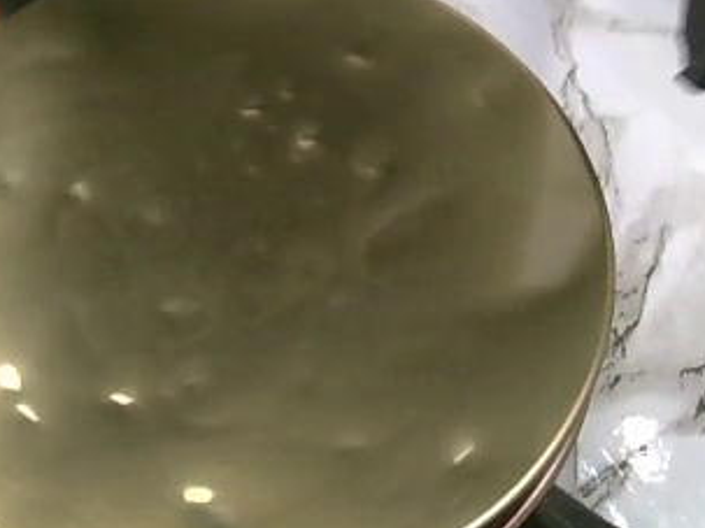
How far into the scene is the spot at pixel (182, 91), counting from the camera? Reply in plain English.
The z-distance from the camera to the spot at pixel (182, 91) is 10.4cm.

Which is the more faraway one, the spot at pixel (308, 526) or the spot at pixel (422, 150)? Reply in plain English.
For the spot at pixel (308, 526) versus the spot at pixel (422, 150), the deeper object is the spot at pixel (422, 150).

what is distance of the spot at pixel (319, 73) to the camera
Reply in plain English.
The spot at pixel (319, 73) sits 10.7cm from the camera.

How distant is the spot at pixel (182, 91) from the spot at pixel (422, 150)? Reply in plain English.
Straight-line distance, the spot at pixel (422, 150) to the spot at pixel (182, 91): 2.8cm.

